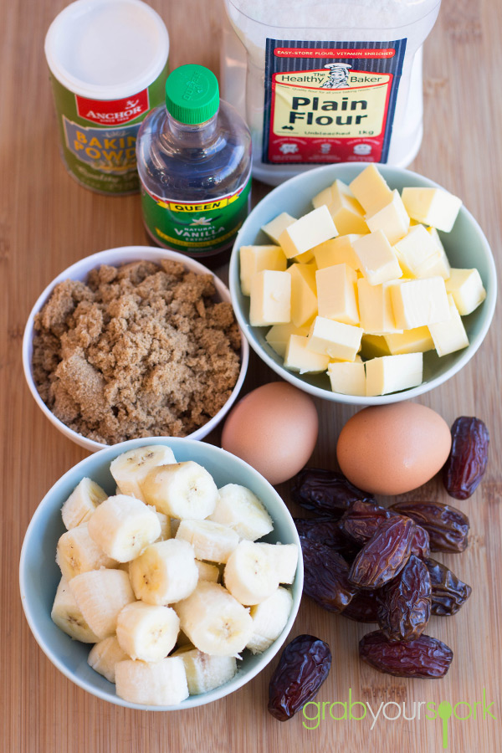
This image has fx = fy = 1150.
Quick question, how long is the dried date located at (406, 602)? Answer in a sentence.
The maximum extent of the dried date located at (406, 602) is roughly 0.041 m.
0.03 m: is the vanilla extract bottle located at (195, 167) wider than that?
yes
How wide is the dried date located at (406, 602) where the fingers would close on it? Answer in a sentence.
The dried date located at (406, 602) measures 0.027 m across.
